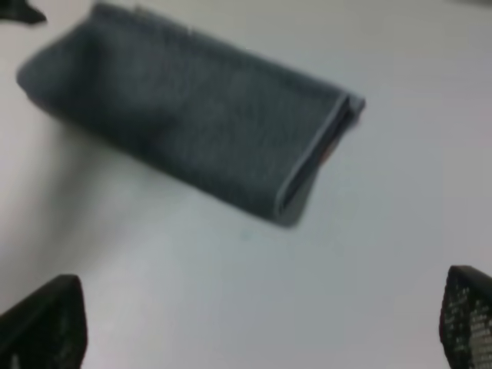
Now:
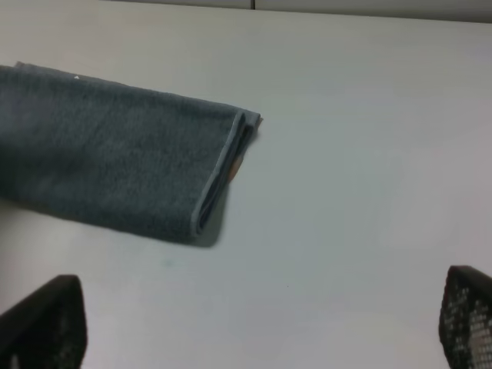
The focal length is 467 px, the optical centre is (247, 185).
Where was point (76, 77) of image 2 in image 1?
[189, 32]
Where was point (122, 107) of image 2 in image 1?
[228, 69]
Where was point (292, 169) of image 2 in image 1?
[389, 164]
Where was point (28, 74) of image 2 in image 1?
[144, 21]
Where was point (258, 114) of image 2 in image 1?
[363, 99]
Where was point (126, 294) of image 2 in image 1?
[202, 256]
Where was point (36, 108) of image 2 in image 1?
[147, 56]
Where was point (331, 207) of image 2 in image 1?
[423, 214]
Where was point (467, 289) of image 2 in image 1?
on the gripper
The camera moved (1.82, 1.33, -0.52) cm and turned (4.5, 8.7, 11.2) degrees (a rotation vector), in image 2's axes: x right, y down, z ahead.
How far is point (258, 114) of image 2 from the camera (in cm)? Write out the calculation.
Same point in image 1: (363, 99)
Lens distortion: small
With the camera's turn undone = (363, 99) rotated by (-4.5, -8.7, -11.2) degrees = (275, 125)
Shift in x = 275 − 258 = 17 px
Pixels from centre = 275 − 247 = 28 px
Depth = (focal length × move right − pixels from centre × move ahead) / shift = (467 × 1.82 − 28 × (-0.52)) / 17 = (849.94 − (-14.56)) / 17 = 864.5 / 17 = 50.9 cm
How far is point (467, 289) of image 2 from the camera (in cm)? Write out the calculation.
Same point in image 1: it moves with the camera, so can't triangulate
Depth ≈ 9.9 cm
